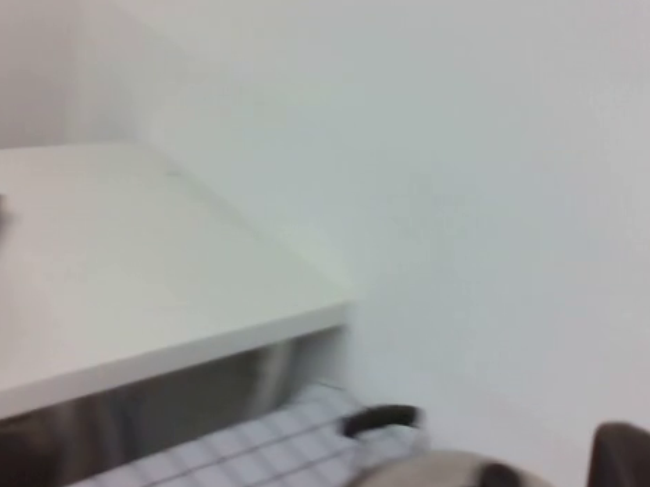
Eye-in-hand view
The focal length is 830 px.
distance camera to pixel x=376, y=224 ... 38 inches
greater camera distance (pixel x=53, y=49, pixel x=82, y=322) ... pixel x=53, y=49
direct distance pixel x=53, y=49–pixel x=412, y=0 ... 32 inches
